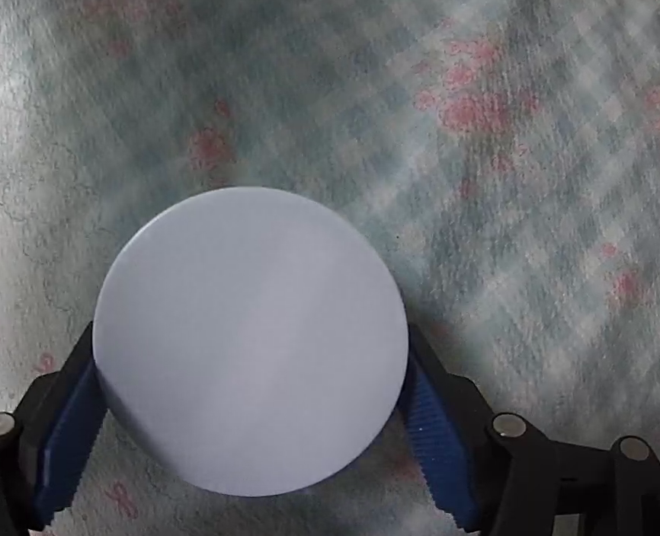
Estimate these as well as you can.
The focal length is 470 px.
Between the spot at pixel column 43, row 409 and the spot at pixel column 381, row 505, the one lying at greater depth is the spot at pixel column 381, row 505.
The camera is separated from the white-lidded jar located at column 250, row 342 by 93 mm.
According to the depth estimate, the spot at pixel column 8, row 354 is 155 mm from the camera.
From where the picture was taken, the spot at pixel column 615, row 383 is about 160 mm away.
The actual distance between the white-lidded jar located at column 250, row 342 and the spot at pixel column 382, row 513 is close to 104 mm.
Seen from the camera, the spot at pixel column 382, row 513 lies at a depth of 154 mm.
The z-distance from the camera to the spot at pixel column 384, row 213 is 157 mm.
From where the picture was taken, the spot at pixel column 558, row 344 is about 158 mm away.
